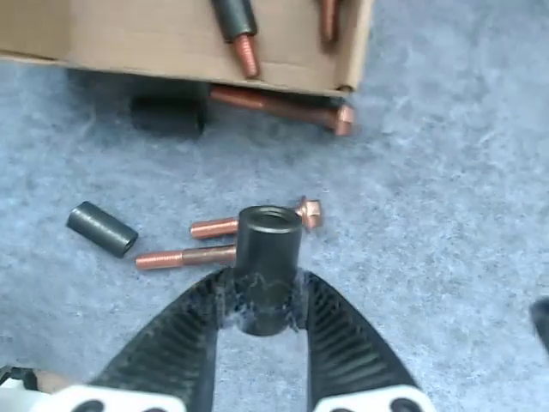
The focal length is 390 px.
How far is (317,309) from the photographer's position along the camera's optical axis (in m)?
0.107

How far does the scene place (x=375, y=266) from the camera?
221mm

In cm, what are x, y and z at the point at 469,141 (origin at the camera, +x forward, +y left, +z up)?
(20.0, -9.5, 3.4)

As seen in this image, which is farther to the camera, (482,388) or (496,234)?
(482,388)

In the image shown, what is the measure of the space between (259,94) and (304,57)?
29mm

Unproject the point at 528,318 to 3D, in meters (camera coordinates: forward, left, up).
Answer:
(0.224, -0.141, -0.065)

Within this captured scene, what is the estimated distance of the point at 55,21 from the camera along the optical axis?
186mm

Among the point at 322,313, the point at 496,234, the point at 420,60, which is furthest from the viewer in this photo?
the point at 496,234

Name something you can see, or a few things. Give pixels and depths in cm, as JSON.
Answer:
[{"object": "black sleeve", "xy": [268, 245], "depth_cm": 10.5}]

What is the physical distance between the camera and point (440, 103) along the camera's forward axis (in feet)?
0.643

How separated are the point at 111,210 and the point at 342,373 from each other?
0.182m

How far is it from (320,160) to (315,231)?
0.133 ft

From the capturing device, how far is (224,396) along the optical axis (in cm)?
25.2

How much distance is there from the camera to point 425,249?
21.6 centimetres

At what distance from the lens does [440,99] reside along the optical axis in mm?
196

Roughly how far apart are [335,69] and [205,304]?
0.449ft

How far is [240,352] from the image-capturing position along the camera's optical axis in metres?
0.242

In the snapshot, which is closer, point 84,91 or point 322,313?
point 322,313
